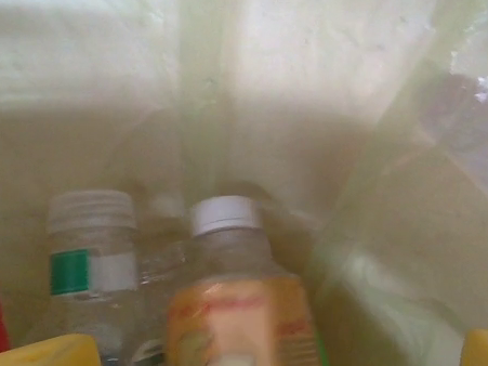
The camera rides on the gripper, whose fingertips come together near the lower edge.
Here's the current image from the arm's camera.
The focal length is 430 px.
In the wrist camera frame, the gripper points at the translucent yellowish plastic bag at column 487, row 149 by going up.
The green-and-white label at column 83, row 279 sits 13 cm from the gripper's fingertips.
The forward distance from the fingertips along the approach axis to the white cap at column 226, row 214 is 10 cm.
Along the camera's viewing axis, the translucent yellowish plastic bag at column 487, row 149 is 12 cm out.
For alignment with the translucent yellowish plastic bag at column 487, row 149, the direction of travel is right.
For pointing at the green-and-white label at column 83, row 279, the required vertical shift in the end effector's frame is down.
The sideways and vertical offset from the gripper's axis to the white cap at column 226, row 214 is 2 cm left and 2 cm down.
